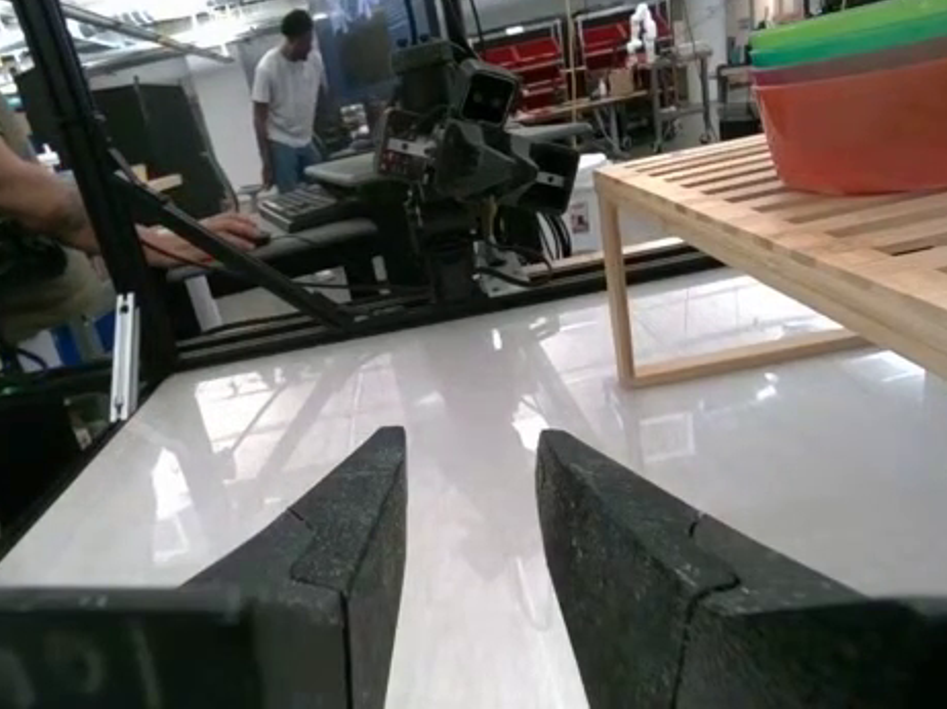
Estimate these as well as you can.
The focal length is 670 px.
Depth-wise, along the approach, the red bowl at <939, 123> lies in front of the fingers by 149 mm.
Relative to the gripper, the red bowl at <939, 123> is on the right.
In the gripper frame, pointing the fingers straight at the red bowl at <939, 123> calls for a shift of 174 mm right and 47 mm up.
